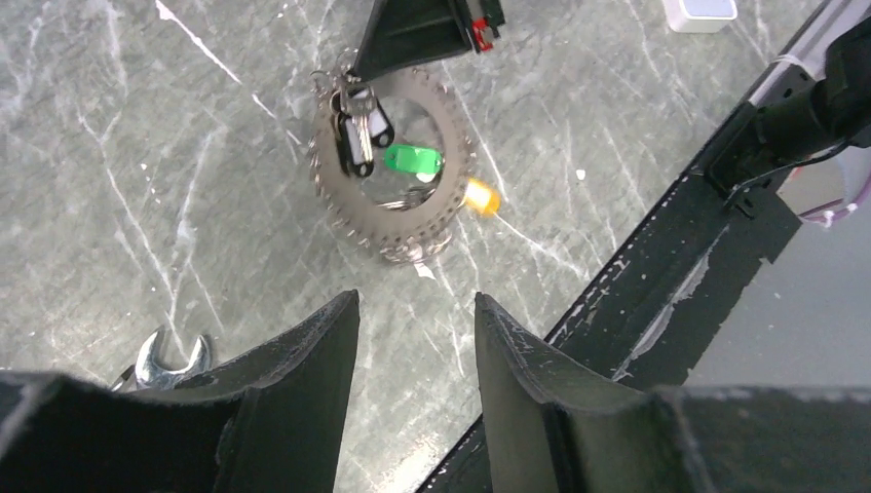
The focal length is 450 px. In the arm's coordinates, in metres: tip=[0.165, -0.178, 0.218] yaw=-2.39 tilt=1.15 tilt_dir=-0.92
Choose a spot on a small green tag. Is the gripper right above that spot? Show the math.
Small green tag: at (407, 158)
Going straight down, the gripper lands at: (369, 335)
Offset right in the picture ≈ 0.023 m
Offset up in the picture ≈ 0.147 m
Picture right, in the arm's axes = (cos(yaw), sin(yaw)) = (cos(-2.39), sin(-2.39)) = (-0.731, -0.683)
Picture up, in the arm's axes = (-sin(yaw), cos(yaw)) = (0.683, -0.731)
Move = offset right × picture right + offset up × picture up = 0.023 × (-0.731, -0.683) + 0.147 × (0.683, -0.731) = (0.084, -0.123) m
Goal = tip + move = (0.165, -0.178) + (0.084, -0.123) = (0.249, -0.301) m
Length of the move = √(0.084² + (-0.123)²) = 0.149 m
Lined up (within 0.02 m)? 0.149 ≥ 0.02, so no
